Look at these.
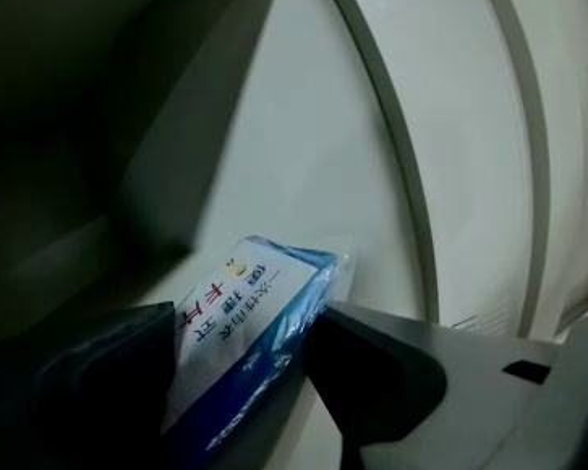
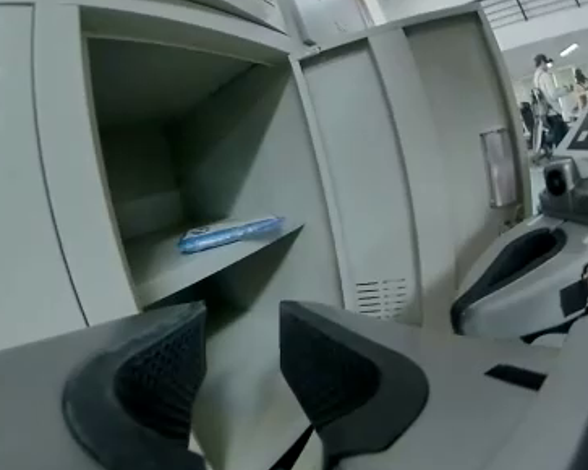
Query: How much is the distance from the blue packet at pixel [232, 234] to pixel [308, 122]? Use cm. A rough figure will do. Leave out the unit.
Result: 16
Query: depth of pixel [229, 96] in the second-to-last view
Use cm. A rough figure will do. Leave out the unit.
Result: 16
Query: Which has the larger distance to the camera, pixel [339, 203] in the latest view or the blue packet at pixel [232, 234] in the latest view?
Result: pixel [339, 203] in the latest view
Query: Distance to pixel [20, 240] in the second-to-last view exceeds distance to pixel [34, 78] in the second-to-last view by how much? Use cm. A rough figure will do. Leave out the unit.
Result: 8
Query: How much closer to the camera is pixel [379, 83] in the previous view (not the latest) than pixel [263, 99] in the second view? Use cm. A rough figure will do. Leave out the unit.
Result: 21
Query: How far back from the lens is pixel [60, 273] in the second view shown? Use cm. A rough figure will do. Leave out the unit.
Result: 9
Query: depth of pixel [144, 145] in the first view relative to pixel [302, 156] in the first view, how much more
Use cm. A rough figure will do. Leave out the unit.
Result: 5
